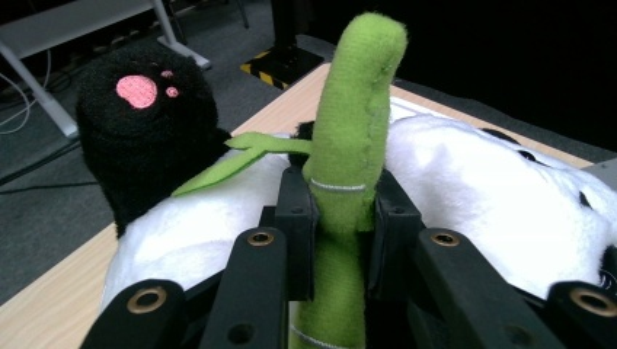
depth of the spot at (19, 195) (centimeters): 127
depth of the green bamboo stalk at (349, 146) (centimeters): 8
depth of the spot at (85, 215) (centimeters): 120
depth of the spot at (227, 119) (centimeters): 156
